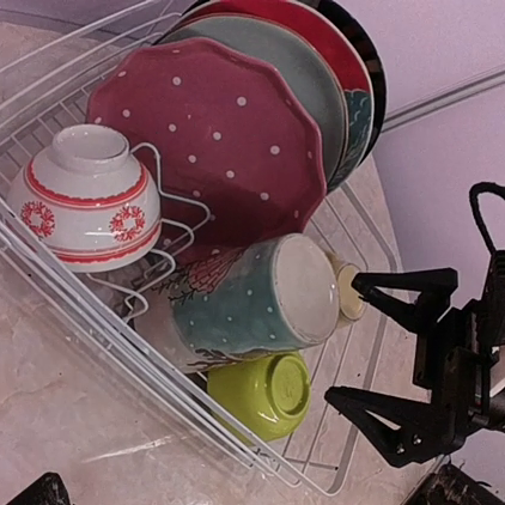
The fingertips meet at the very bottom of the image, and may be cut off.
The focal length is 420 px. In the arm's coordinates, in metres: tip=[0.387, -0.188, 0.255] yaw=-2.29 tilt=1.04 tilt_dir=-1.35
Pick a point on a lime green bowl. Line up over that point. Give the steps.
Lime green bowl: pixel (265, 393)
Spot straight below the gripper: (6, 437)
Gap right in the image ≈ 0.195 m
Gap up in the image ≈ 0.042 m
Image right, in the arm's axes = (cos(yaw), sin(yaw)) = (cos(-2.29), sin(-2.29)) = (-0.659, -0.752)
Image up, in the arm's axes = (-sin(yaw), cos(yaw)) = (0.752, -0.659)
Move = gap right × image right + gap up × image up = 0.195 × (-0.659, -0.752) + 0.042 × (0.752, -0.659) = (-0.097, -0.174) m
Goal = tip + move = (0.387, -0.188) + (-0.097, -0.174) = (0.290, -0.362) m
Length of the move = √((-0.097)² + (-0.174)²) = 0.199 m
Already lined up (within 0.02 m)? 0.199 ≥ 0.02, so no
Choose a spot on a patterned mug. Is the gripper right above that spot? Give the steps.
Patterned mug: pixel (248, 300)
Spot straight below the gripper: (6, 437)
Gap right in the image ≈ 0.103 m
Gap up in the image ≈ 0.090 m
Image right, in the arm's axes = (cos(yaw), sin(yaw)) = (cos(-2.29), sin(-2.29)) = (-0.659, -0.752)
Image up, in the arm's axes = (-sin(yaw), cos(yaw)) = (0.752, -0.659)
Move = gap right × image right + gap up × image up = 0.103 × (-0.659, -0.752) + 0.090 × (0.752, -0.659) = (0.000, -0.137) m
Goal = tip + move = (0.387, -0.188) + (0.000, -0.137) = (0.387, -0.325) m
Length of the move = √(0.000² + (-0.137)²) = 0.137 m
Lined up (within 0.02 m)? 0.137 ≥ 0.02, so no
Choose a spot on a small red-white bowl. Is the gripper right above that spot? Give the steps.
Small red-white bowl: pixel (87, 198)
Spot straight below the gripper: (6, 437)
Gap right in the image ≈ 0.006 m
Gap up in the image ≈ 0.141 m
Image right, in the arm's axes = (cos(yaw), sin(yaw)) = (cos(-2.29), sin(-2.29)) = (-0.659, -0.752)
Image up, in the arm's axes = (-sin(yaw), cos(yaw)) = (0.752, -0.659)
Move = gap right × image right + gap up × image up = 0.006 × (-0.659, -0.752) + 0.141 × (0.752, -0.659) = (0.102, -0.097) m
Goal = tip + move = (0.387, -0.188) + (0.102, -0.097) = (0.489, -0.285) m
Length of the move = √(0.102² + (-0.097)²) = 0.141 m
Lined up (within 0.02 m)? 0.141 ≥ 0.02, so no
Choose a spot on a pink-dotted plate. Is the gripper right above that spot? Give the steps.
Pink-dotted plate: pixel (219, 133)
Spot straight below the gripper: (6, 437)
Gap right in the image ≈ 0.090 m
Gap up in the image ≈ 0.219 m
Image right, in the arm's axes = (cos(yaw), sin(yaw)) = (cos(-2.29), sin(-2.29)) = (-0.659, -0.752)
Image up, in the arm's axes = (-sin(yaw), cos(yaw)) = (0.752, -0.659)
Move = gap right × image right + gap up × image up = 0.090 × (-0.659, -0.752) + 0.219 × (0.752, -0.659) = (0.105, -0.212) m
Goal = tip + move = (0.387, -0.188) + (0.105, -0.212) = (0.492, -0.400) m
Length of the move = √(0.105² + (-0.212)²) = 0.237 m
Lined up (within 0.02 m)? 0.237 ≥ 0.02, so no
